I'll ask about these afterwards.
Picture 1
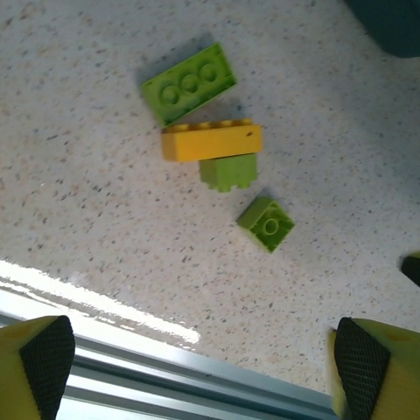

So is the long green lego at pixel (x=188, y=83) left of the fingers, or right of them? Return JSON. {"estimate": "left"}
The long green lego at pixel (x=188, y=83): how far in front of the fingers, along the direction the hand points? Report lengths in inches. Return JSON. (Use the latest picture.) {"estimate_in": 7}
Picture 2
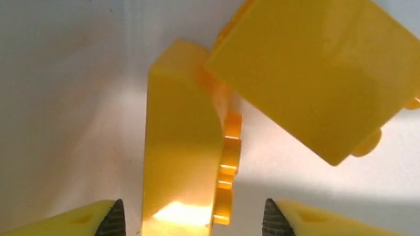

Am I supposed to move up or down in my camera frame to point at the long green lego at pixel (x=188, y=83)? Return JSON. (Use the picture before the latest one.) {"estimate": "up"}
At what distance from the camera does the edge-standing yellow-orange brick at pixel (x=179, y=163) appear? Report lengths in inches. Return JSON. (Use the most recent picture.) {"estimate_in": 3}
